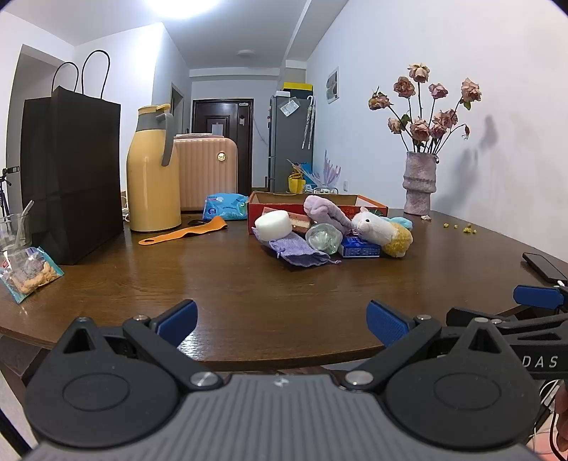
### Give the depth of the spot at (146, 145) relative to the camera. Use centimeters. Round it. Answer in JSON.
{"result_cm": 53}

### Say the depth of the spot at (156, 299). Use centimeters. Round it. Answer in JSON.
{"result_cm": 30}

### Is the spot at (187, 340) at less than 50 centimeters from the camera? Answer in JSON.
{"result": true}

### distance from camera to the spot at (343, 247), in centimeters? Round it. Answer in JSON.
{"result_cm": 45}

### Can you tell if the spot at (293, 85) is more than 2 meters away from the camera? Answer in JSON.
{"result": true}

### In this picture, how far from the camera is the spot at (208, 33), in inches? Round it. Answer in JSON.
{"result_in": 106}

